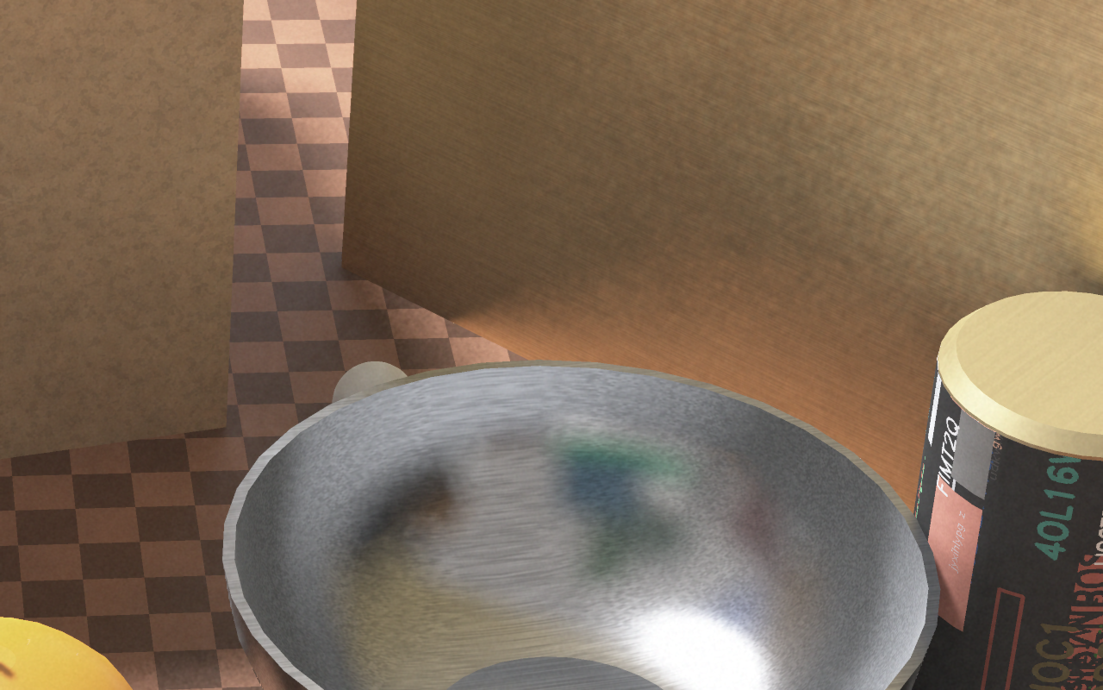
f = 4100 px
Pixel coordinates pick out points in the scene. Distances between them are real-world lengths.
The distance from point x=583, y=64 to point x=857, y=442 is 13.1 centimetres.
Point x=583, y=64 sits 115.0 centimetres from the camera.
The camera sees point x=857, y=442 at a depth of 114.0 centimetres.
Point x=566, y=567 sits 109.8 centimetres from the camera.
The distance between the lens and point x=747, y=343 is 115.2 centimetres.
